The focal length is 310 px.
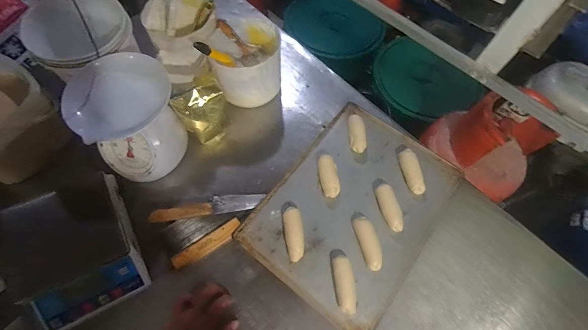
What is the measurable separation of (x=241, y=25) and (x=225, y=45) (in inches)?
2.47

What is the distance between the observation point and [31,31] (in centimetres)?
68.6

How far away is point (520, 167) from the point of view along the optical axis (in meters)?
0.87

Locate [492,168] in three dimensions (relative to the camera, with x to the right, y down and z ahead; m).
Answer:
(0.544, 0.009, 0.853)

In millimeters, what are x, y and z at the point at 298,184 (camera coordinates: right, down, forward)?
(10, 44, 700)

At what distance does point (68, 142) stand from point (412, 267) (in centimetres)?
80.8

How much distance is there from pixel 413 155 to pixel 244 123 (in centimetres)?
41.3

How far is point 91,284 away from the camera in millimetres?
555

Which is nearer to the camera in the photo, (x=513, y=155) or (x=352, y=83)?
(x=513, y=155)

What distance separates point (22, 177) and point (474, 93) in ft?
4.52

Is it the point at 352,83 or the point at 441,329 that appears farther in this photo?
the point at 352,83

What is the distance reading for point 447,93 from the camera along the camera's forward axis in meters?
1.21

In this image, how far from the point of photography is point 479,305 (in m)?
0.63

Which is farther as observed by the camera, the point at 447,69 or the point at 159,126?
the point at 447,69

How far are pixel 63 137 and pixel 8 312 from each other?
1.20 m

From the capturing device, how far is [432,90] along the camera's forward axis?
1237 mm

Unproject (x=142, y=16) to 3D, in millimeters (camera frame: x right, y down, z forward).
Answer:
(-352, -344, 721)

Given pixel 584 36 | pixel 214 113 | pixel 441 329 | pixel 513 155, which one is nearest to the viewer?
pixel 441 329

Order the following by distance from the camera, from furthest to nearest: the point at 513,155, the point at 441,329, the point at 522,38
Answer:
the point at 513,155, the point at 441,329, the point at 522,38

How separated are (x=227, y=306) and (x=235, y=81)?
0.47 m

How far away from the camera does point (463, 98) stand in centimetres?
117.6

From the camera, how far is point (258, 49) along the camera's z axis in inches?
30.99

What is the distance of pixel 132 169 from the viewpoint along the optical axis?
2.229 feet
